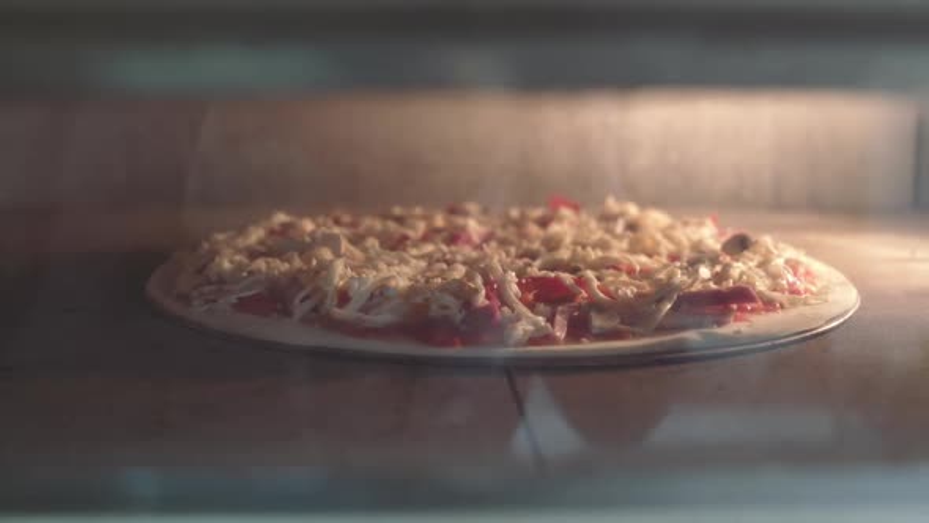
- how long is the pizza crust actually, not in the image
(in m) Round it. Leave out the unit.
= 0.29
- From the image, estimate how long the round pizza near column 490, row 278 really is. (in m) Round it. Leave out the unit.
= 0.31
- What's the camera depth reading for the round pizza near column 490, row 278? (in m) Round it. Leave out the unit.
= 0.77
